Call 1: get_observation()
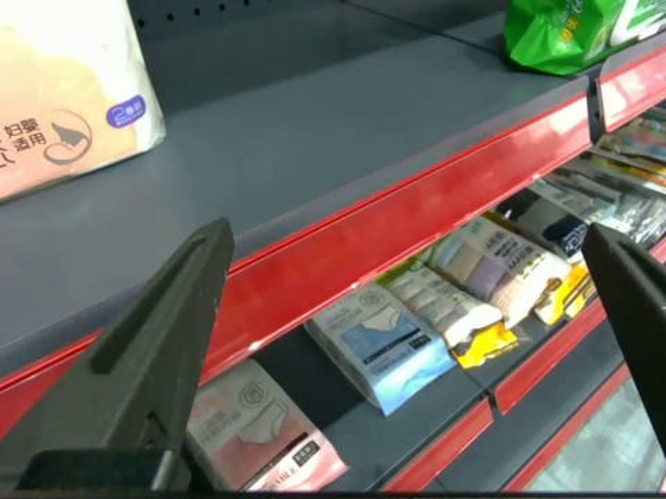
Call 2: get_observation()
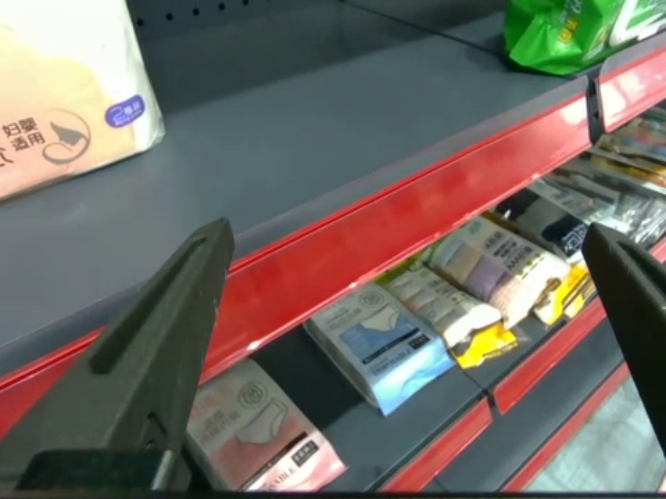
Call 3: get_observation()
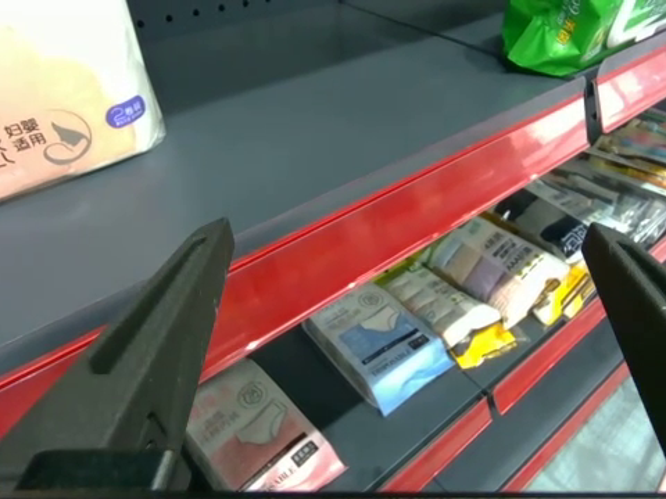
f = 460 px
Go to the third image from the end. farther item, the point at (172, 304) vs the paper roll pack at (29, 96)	paper roll pack at (29, 96)
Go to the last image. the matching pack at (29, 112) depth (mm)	238
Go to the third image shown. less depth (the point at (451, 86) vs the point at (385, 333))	point at (451, 86)
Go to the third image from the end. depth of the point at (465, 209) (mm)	266
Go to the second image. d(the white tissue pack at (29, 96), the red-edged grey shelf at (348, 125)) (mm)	162
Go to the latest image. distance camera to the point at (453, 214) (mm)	264
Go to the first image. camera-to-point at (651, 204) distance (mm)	764
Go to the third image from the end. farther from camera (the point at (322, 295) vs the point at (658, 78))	point at (658, 78)
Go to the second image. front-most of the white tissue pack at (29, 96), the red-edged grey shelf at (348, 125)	white tissue pack
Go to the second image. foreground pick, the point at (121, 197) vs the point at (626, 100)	point at (121, 197)
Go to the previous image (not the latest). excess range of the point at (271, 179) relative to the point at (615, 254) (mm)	136
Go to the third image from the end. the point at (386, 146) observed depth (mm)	255
